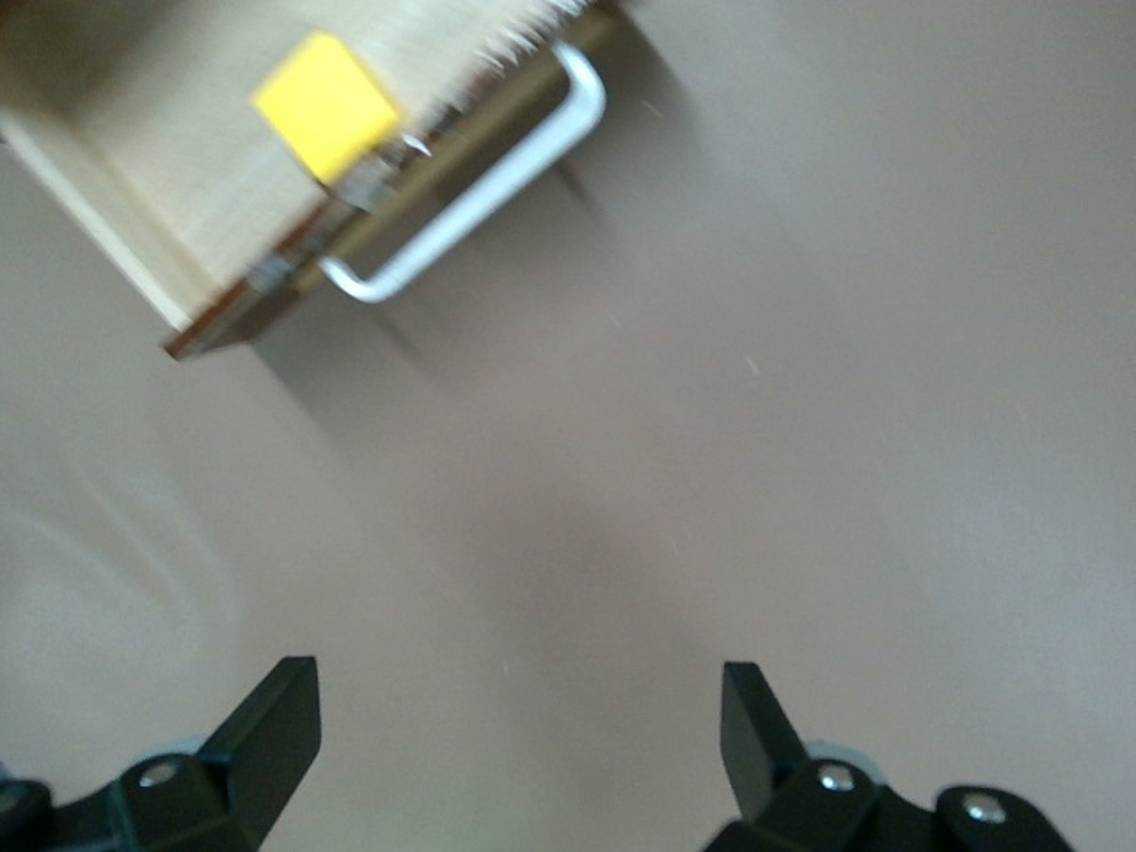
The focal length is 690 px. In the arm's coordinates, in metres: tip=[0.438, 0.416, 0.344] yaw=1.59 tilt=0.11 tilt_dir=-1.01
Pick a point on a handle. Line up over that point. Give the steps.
Handle: at (574, 119)
Going straight down, the gripper lands at: (599, 425)
Error right in the picture ≈ -0.004 m
Error up in the picture ≈ 0.176 m
Picture right, in the arm's axes = (cos(yaw), sin(yaw)) = (cos(1.59), sin(1.59)) = (-0.019, 1.000)
Picture up, in the arm's axes = (-sin(yaw), cos(yaw)) = (-1.000, -0.019)
Move = error right × picture right + error up × picture up = -0.004 × (-0.019, 1.000) + 0.176 × (-1.000, -0.019) = (-0.176, -0.007) m
New position = tip + move = (0.438, 0.416) + (-0.176, -0.007) = (0.262, 0.409) m
Length of the move = √((-0.176)² + (-0.007)²) = 0.176 m
Lined up before moving (within 0.02 m)? 0.176 ≥ 0.02, so no
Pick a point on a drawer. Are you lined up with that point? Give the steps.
Drawer: at (128, 114)
Going straight down, the gripper lands at: (599, 425)
Error right in the picture ≈ -0.248 m
Error up in the picture ≈ 0.194 m
Picture right, in the arm's axes = (cos(yaw), sin(yaw)) = (cos(1.59), sin(1.59)) = (-0.019, 1.000)
Picture up, in the arm's axes = (-sin(yaw), cos(yaw)) = (-1.000, -0.019)
Move = error right × picture right + error up × picture up = -0.248 × (-0.019, 1.000) + 0.194 × (-1.000, -0.019) = (-0.189, -0.252) m
New position = tip + move = (0.438, 0.416) + (-0.189, -0.252) = (0.249, 0.164) m
Length of the move = √((-0.189)² + (-0.252)²) = 0.315 m
Lined up (within 0.02 m)? 0.315 ≥ 0.02, so no
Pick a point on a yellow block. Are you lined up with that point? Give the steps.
Yellow block: at (329, 107)
Going straight down, the gripper lands at: (599, 425)
Error right in the picture ≈ -0.117 m
Error up in the picture ≈ 0.181 m
Picture right, in the arm's axes = (cos(yaw), sin(yaw)) = (cos(1.59), sin(1.59)) = (-0.019, 1.000)
Picture up, in the arm's axes = (-sin(yaw), cos(yaw)) = (-1.000, -0.019)
Move = error right × picture right + error up × picture up = -0.117 × (-0.019, 1.000) + 0.181 × (-1.000, -0.019) = (-0.179, -0.120) m
New position = tip + move = (0.438, 0.416) + (-0.179, -0.120) = (0.259, 0.296) m
Length of the move = √((-0.179)² + (-0.120)²) = 0.216 m
Lined up (within 0.02 m)? 0.216 ≥ 0.02, so no
